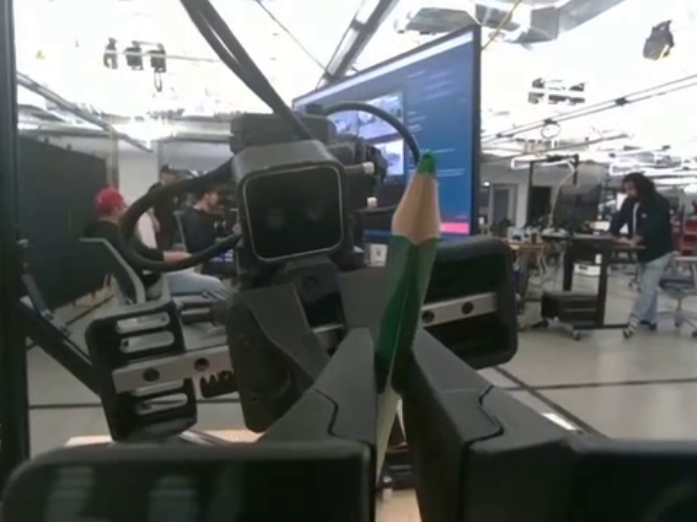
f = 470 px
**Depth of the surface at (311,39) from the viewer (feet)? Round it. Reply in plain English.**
Relative to the camera, the surface at (311,39) sits at a depth of 13 ft.

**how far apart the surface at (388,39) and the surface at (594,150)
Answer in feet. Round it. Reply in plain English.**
The actual distance between the surface at (388,39) and the surface at (594,150) is close to 9 ft.

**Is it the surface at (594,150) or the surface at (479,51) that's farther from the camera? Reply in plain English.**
Depth comparison of the surface at (594,150) and the surface at (479,51): the farther is the surface at (594,150).

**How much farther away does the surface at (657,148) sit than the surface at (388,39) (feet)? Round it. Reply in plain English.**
The camera's distance to the surface at (657,148) is greater than its distance to the surface at (388,39) by 5 ft.

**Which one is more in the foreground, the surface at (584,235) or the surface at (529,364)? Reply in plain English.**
Measured from the camera, the closer of the surface at (584,235) and the surface at (529,364) is the surface at (529,364).

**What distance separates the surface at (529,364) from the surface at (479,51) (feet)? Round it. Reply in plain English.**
A straight line from the surface at (529,364) to the surface at (479,51) would be 11 ft long.

